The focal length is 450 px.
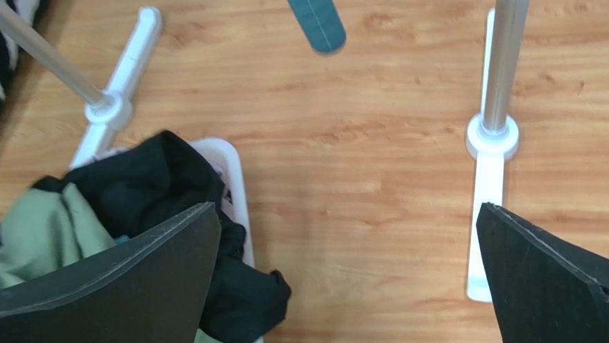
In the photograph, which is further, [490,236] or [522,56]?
[522,56]

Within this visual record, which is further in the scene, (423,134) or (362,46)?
(362,46)

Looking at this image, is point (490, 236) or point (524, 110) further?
point (524, 110)

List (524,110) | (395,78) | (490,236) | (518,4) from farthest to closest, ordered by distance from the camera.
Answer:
(395,78) > (524,110) > (518,4) > (490,236)

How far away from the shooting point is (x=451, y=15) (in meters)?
0.60

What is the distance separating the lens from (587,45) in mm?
531

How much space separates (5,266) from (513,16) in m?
0.42

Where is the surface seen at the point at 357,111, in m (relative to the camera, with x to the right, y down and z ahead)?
(0.071, -0.079, 0.581)

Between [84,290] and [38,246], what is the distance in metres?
0.32

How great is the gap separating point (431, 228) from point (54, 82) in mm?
641

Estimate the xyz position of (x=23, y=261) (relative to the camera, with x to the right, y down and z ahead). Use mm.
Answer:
(-208, 67, 355)

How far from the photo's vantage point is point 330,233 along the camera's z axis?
0.52 m

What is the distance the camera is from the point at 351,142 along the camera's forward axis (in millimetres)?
564

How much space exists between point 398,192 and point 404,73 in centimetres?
17.1

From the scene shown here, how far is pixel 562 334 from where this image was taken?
0.283 ft

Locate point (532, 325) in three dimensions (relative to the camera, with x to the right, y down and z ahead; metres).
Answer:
(0.054, 0.036, 0.101)

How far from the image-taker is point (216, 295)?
15.50 inches

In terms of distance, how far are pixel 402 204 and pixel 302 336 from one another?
0.599 ft

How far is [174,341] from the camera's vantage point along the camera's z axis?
4.64 inches

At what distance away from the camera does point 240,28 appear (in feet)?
2.30

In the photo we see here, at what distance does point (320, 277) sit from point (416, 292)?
0.11 meters

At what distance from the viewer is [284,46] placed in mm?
662

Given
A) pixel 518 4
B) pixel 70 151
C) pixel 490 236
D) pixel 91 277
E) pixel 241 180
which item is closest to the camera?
pixel 91 277
